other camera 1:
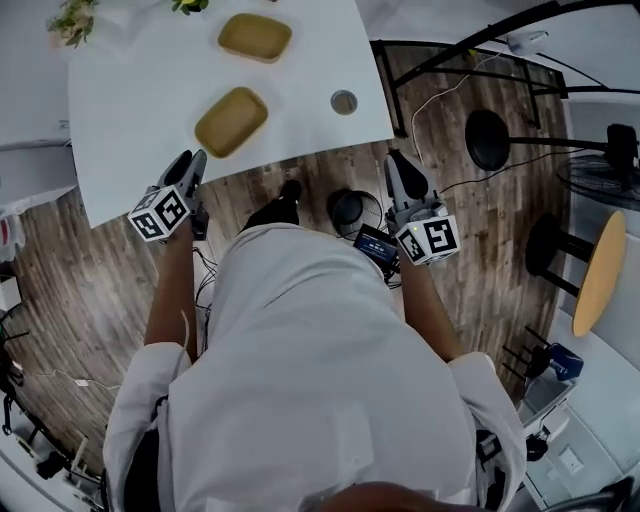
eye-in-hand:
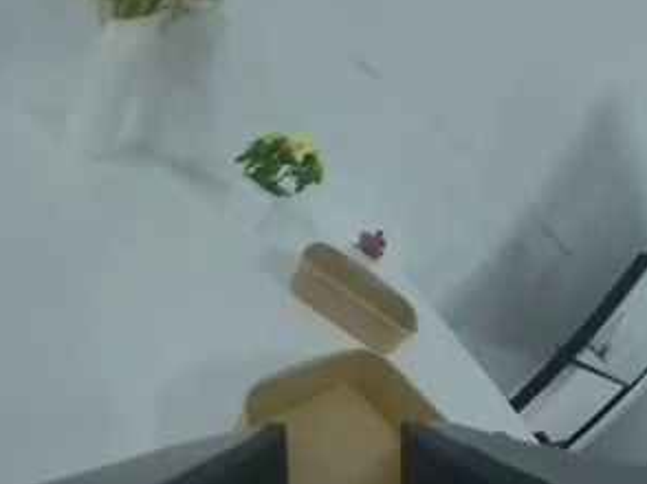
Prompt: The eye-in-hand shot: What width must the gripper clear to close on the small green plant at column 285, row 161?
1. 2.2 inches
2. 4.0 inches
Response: 2.

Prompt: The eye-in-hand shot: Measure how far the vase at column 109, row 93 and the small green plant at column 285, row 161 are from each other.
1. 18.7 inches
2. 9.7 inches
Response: 2.

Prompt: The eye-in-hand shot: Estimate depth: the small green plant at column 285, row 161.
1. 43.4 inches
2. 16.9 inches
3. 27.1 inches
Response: 2.

